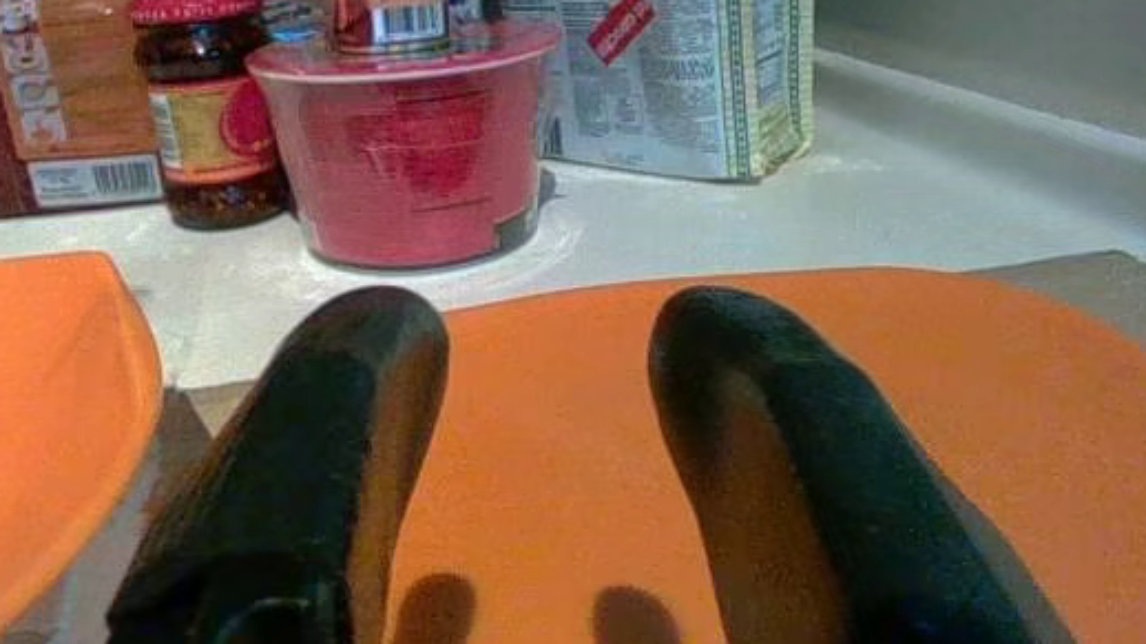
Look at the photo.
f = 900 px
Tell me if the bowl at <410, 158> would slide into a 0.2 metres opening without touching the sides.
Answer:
yes
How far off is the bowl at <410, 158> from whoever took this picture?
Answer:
About 0.35 metres from the camera.
